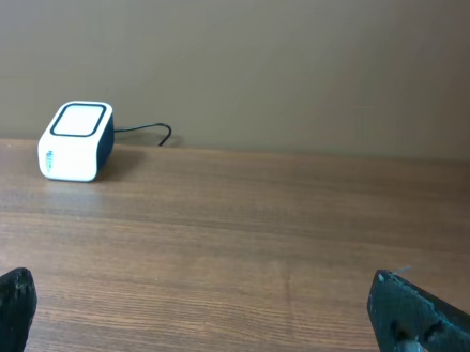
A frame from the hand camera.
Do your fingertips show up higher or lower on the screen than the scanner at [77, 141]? The fingertips are lower in the picture.
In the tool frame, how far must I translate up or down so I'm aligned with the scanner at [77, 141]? Move the gripper 116 mm down.
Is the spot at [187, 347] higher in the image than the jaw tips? No.
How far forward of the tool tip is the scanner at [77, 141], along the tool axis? Looks like 393 mm.
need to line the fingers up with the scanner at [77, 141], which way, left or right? Left.
